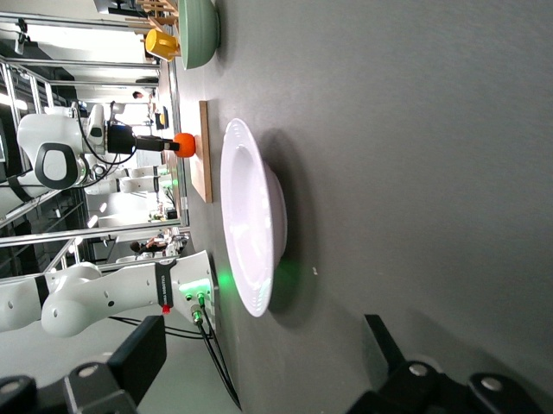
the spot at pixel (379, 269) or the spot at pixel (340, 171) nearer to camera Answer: spot at pixel (379, 269)
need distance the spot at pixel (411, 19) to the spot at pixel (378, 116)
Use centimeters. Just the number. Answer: 4.9
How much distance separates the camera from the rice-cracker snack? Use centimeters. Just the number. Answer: No rice-cracker snack visible
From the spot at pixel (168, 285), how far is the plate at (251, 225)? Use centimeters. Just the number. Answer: 53.7
